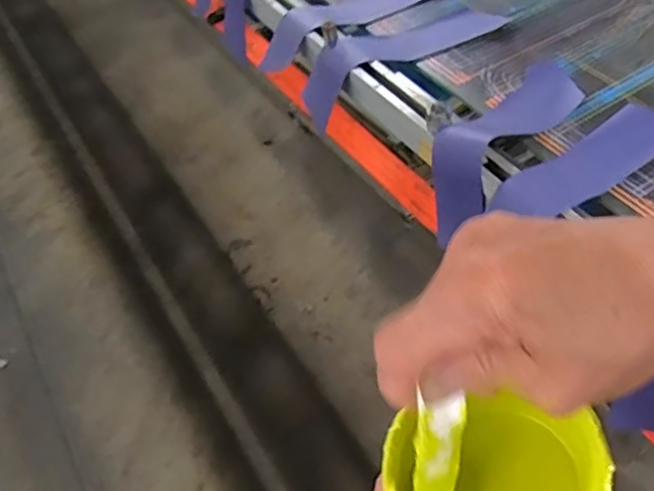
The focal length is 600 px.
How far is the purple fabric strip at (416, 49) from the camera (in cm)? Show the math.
Endpoints: (316, 128), (504, 17)
Physical size ~ 38.6 cm
Size in pixels = sqrt((504 - 316)**2 + (128 - 17)**2) = 218 px
Depth = focal length * physical size / size in pixels = 600 * 38.6 / 218 = 106.2 cm
